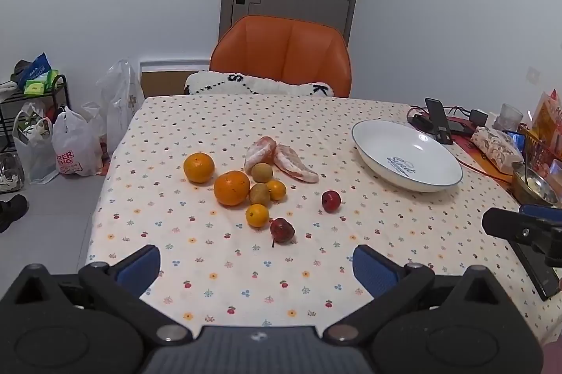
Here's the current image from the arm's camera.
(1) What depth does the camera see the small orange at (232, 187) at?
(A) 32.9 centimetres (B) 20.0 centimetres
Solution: (A)
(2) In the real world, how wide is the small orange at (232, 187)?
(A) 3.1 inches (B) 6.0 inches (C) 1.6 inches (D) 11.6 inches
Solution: (C)
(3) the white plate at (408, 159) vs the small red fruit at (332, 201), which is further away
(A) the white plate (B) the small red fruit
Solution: (A)
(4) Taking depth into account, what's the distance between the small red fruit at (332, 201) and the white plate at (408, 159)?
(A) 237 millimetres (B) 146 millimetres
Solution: (A)
